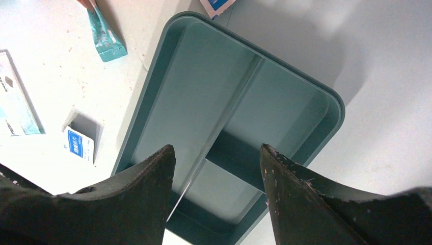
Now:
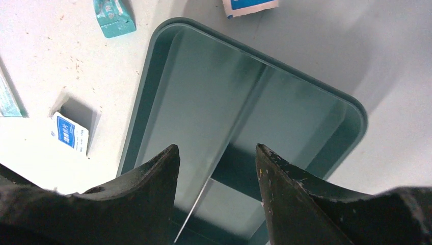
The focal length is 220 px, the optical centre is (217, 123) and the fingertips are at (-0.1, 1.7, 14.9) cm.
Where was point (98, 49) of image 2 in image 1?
[98, 72]
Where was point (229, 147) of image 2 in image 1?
[222, 131]
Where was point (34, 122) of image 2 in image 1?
[50, 137]
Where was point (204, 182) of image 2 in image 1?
[196, 163]
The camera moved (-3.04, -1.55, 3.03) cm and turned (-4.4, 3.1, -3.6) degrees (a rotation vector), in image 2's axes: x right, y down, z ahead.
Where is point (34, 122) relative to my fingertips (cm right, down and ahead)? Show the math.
Same point in image 1: (50, 137)
Lens distortion: small
With the camera's turn undone = (50, 137) rotated by (4.4, -3.1, 3.6) degrees = (30, 109)
Shift in y = 109 − 122 = -13 px
Pixels from centre = 109 − 123 = -14 px
Depth = (focal length × move down − pixels from centre × move ahead) ÷ shift = (220 × (-1.55) − (-14) × 3.03) ÷ (-13) = (-341 − (-42.42)) ÷ (-13) = -298.58 ÷ (-13) = 23.0 cm
Right of the camera ≈ -19.4 cm
Down from the camera ≈ -0.1 cm
From the fingertips = (right, down, depth) − fingertips = (-19.4, -0.1, 23.0) − (-0.1, 1.7, 14.9) = (-19.3, -1.8, 8.1) cm
Between the fingers? no
